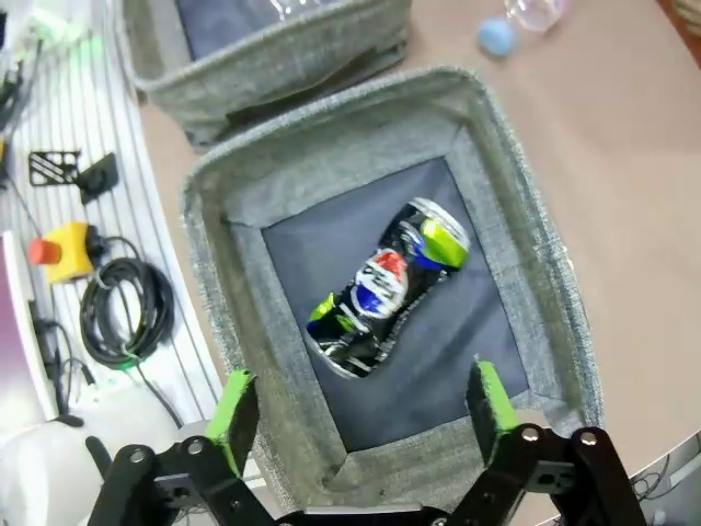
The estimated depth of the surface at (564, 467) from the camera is 82 millimeters.
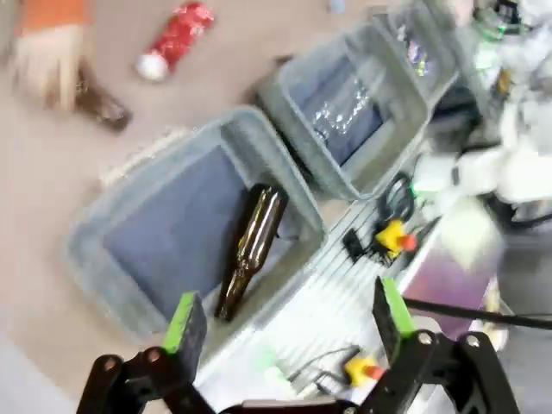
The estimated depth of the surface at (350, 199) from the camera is 450 millimeters.
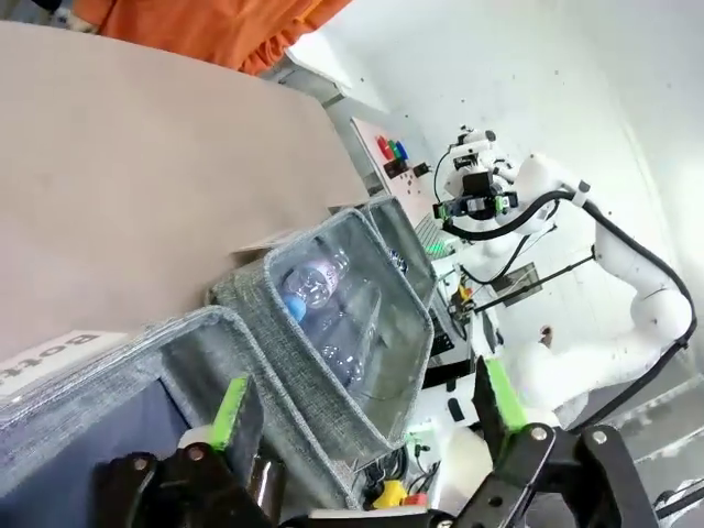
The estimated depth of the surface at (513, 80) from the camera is 2915 millimeters.
